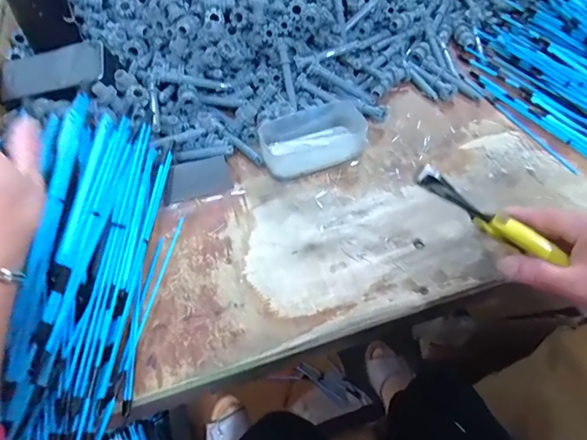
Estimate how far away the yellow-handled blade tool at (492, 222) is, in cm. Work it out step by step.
Edge pixels: (416, 173), (568, 266)
Actual size across the line of sight ≈ 13.1 cm
Size in the image = sqrt((568 - 416)^2 + (266 - 173)^2) = 178 px
Focal length ≈ 420 px
Distance = focal length * actual size / size in the image = 420 * 13.1 / 178 = 30.9 cm
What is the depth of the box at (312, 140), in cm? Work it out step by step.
Edge pixels: (262, 156), (368, 123)
Actual size across the line of sight ≈ 12.9 cm
Size in the image = sqrt((368 - 262)^2 + (156 - 123)^2) = 111 px
Distance = focal length * actual size / size in the image = 420 * 12.9 / 111 = 48.8 cm
